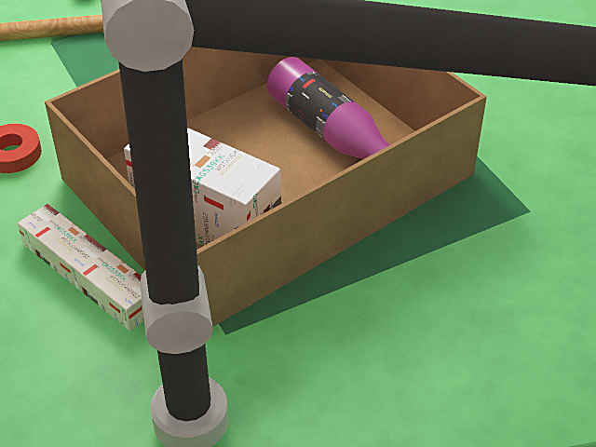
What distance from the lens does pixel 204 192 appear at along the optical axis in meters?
1.10

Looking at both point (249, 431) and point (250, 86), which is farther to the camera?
point (250, 86)

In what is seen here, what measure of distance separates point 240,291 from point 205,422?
6.56 inches

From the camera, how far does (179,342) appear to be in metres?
0.86

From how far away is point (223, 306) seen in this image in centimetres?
107.9

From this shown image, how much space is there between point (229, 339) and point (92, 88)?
0.34 metres

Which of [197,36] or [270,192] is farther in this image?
[270,192]

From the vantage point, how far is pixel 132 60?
25.79 inches

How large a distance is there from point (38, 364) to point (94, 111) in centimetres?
31.8

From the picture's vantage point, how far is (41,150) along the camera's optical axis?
4.205 feet

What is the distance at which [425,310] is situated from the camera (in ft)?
3.62

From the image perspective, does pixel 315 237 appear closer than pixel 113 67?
Yes

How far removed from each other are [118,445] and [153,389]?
7.0cm

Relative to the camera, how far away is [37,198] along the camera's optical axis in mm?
1224

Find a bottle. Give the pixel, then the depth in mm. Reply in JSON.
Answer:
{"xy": [324, 109], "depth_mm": 1251}

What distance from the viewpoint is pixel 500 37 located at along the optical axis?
0.71 meters

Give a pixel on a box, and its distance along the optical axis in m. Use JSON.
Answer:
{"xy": [85, 264], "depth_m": 1.101}

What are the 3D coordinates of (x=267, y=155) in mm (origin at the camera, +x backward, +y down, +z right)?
(-1272, -83, -37)

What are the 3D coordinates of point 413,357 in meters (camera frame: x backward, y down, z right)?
(-1.061, 0.138, 0.119)
